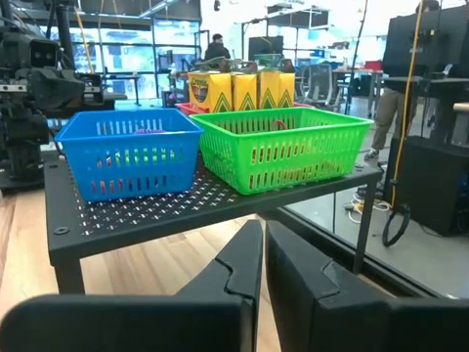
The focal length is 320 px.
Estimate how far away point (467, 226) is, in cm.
216.6
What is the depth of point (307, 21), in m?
4.350
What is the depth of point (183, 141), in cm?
25.6
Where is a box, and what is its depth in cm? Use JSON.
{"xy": [210, 83], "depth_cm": 35.8}
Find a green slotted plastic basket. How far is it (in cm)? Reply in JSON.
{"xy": [275, 148], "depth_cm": 25.9}
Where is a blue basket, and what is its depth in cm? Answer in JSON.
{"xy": [129, 148], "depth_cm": 24.1}
